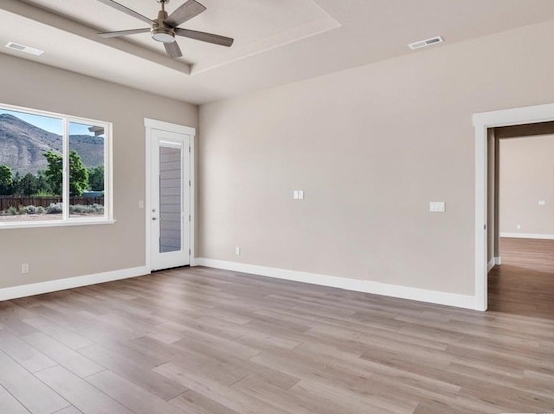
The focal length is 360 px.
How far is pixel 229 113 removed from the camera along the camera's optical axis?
6.40 meters

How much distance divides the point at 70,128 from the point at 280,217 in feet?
11.0

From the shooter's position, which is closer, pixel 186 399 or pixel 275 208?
pixel 186 399

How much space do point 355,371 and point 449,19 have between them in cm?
341

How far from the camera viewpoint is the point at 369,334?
3.34 metres

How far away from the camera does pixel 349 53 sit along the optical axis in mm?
4378

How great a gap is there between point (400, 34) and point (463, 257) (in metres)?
2.62

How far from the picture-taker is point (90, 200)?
5432 mm

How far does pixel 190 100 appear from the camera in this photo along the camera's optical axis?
6550 mm

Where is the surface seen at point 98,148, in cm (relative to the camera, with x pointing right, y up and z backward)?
(-274, 90, -552)

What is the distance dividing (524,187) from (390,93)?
9128 millimetres

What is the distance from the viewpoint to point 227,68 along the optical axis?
494 centimetres

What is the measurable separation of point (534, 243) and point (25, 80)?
1187 cm

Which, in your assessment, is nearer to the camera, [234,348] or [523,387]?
[523,387]

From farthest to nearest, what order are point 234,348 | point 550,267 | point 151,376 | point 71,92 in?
1. point 550,267
2. point 71,92
3. point 234,348
4. point 151,376

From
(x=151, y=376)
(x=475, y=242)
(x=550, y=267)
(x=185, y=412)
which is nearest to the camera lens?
(x=185, y=412)

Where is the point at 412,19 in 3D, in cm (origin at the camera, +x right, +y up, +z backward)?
(135, 187, -351)

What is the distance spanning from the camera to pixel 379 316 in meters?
3.85

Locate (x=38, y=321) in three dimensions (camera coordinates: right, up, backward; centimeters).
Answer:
(-247, -119, -375)

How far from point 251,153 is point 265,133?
438 millimetres

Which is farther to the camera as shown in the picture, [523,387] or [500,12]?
[500,12]

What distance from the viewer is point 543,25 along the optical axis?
3598 millimetres

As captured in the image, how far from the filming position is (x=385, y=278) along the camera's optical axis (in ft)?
15.4
